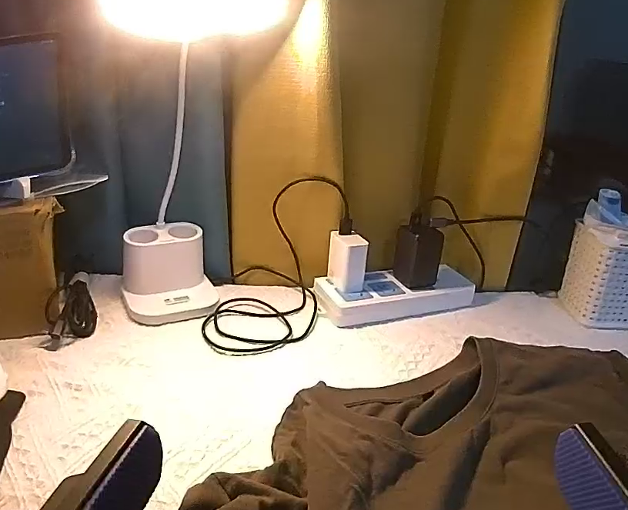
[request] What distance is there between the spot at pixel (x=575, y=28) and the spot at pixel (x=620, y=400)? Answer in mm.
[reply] 468 mm.
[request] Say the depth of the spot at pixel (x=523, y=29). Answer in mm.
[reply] 420 mm.
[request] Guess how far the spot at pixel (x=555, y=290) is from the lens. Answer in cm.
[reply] 59.9 cm.
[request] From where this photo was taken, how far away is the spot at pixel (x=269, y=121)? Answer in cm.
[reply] 47.4 cm.
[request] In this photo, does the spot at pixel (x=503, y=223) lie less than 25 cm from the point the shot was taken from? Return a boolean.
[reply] False
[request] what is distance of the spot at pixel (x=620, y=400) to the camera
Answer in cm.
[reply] 37.1 cm.
